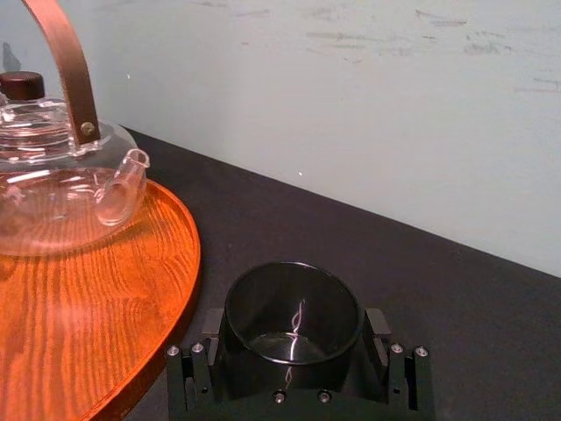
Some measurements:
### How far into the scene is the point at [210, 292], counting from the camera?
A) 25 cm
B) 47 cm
A

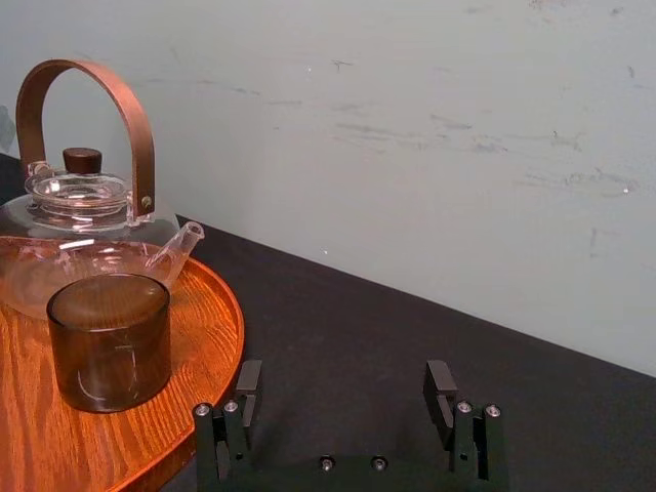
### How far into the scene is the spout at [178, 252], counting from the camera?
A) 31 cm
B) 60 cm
A

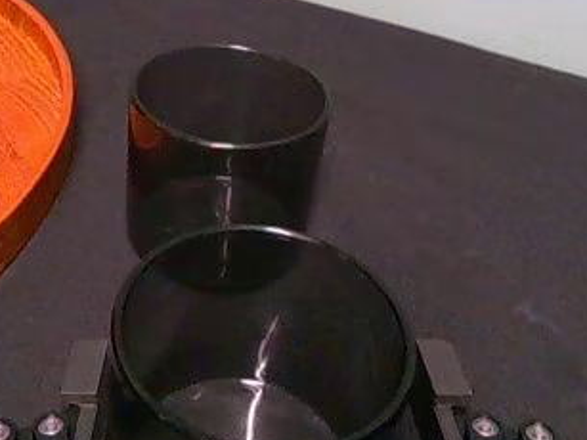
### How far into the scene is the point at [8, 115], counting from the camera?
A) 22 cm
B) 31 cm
B

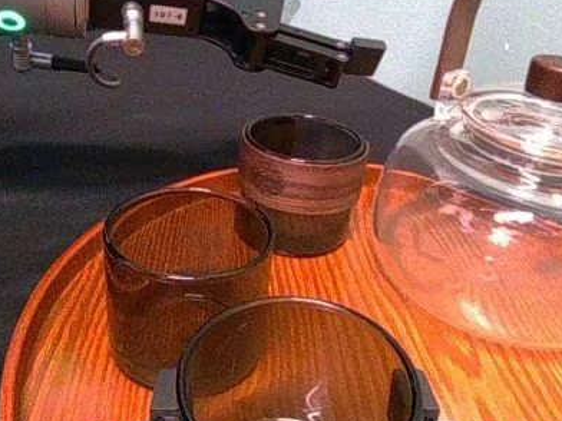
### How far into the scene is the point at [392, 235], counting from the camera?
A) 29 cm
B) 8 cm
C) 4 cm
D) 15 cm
A

